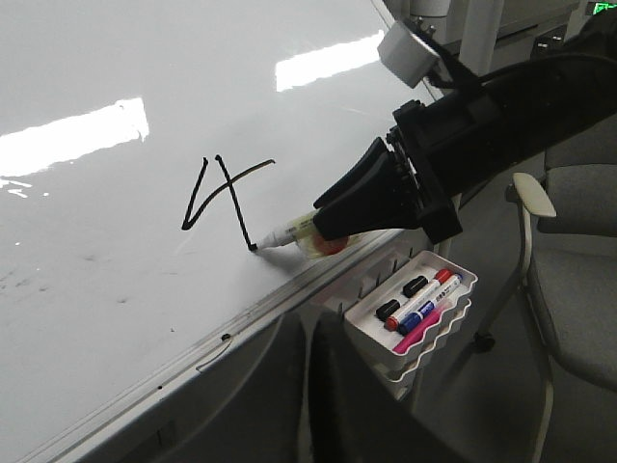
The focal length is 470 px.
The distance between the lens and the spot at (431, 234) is 268 millimeters.
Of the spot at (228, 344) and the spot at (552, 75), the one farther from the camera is the spot at (228, 344).
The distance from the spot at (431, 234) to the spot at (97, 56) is 273 millimeters.
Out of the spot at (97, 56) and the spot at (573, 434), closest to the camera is the spot at (97, 56).
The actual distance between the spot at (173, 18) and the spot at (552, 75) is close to 301 millimeters.
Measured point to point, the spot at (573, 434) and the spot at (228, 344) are 1326 millimeters apart.
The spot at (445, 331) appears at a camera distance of 612 millimeters.
